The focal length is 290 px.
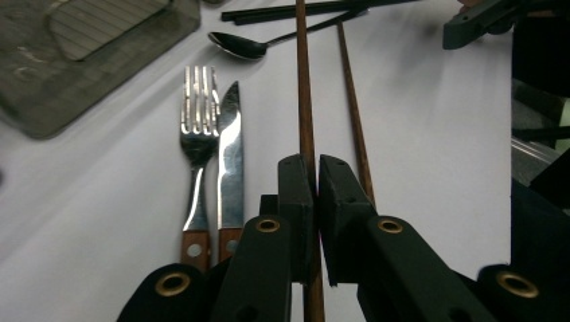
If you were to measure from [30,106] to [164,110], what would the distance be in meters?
0.07

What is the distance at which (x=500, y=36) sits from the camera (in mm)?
316

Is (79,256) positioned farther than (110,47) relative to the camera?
No

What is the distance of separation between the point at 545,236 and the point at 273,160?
0.27 m

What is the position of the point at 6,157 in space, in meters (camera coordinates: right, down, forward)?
(-0.149, -0.002, 0.154)

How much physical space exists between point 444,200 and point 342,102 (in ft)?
0.32

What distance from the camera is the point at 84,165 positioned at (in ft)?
0.52

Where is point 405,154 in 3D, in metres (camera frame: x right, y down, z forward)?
(0.084, -0.004, 0.203)

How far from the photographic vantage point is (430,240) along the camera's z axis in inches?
6.71

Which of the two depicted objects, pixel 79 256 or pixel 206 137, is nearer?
pixel 79 256

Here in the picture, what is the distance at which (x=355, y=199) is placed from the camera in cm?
7.9

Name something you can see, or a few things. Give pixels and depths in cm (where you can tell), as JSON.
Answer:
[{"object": "thin wooden chopstick", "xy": [305, 101]}, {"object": "knife", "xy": [229, 154], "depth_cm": 17.2}, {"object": "fork", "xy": [199, 121], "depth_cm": 18.3}]

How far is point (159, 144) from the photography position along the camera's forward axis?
174 millimetres

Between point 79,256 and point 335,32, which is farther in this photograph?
point 335,32

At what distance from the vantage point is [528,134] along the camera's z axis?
105.8cm

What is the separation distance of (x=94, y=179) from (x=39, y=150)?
36 millimetres

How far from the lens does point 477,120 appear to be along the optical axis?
0.23 metres

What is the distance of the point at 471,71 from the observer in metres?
0.27
